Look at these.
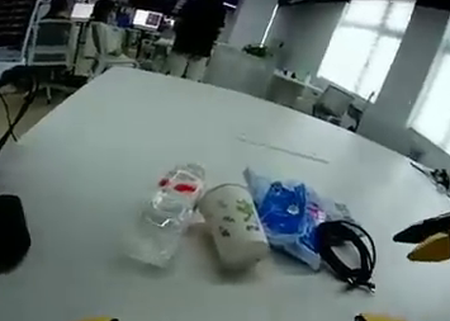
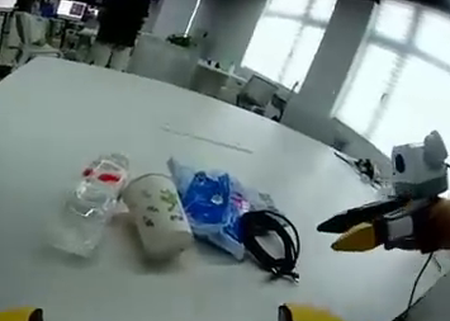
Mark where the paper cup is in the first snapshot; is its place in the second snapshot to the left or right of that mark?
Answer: Left
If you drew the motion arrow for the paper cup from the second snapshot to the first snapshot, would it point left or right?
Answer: Right
